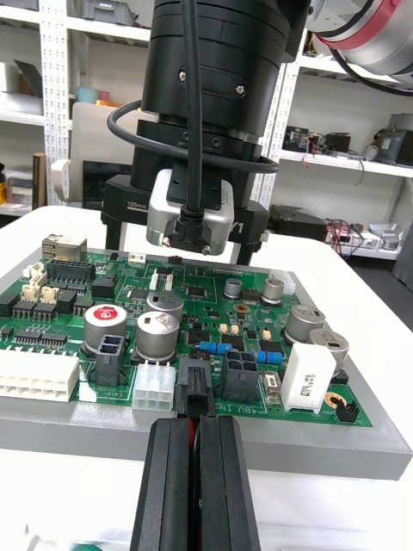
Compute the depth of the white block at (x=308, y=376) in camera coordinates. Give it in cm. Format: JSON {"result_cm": 11.3}
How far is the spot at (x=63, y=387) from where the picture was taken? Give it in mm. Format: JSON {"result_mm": 112}
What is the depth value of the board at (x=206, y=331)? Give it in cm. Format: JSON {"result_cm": 16.4}
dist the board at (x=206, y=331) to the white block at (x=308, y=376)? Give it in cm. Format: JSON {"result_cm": 6.1}
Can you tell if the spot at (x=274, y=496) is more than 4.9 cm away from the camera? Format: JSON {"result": true}
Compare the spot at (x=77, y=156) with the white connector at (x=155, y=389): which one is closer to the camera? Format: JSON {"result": "white connector at (x=155, y=389)"}
